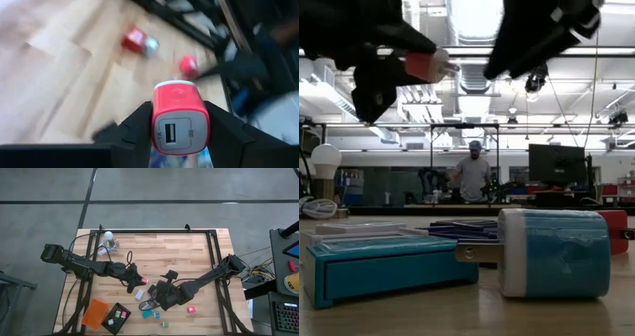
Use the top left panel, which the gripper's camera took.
How wide is the red charger block at (x=179, y=117), so I know how far to open the claw?
1: 15 millimetres 2: 27 millimetres 3: 93 millimetres 4: 50 millimetres
2
If I'm looking through this camera, how far away is the red charger block at (x=179, y=117)?
1: 144 millimetres 2: 81 millimetres
2
